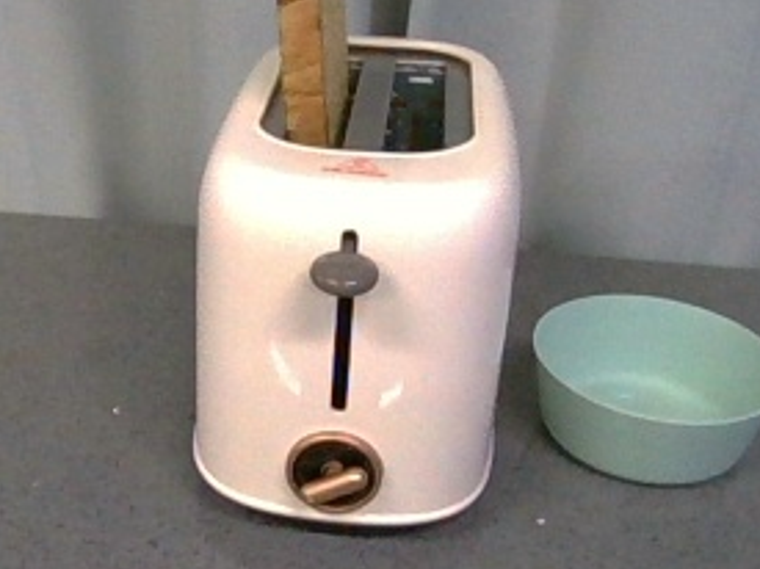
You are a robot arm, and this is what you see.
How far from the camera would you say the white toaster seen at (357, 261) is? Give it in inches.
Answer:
Approx. 15 in
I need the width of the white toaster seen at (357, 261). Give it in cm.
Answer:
Approx. 12 cm
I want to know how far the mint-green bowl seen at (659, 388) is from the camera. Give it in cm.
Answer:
Approx. 59 cm
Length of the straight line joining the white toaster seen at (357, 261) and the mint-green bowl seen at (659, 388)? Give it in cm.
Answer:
Approx. 27 cm
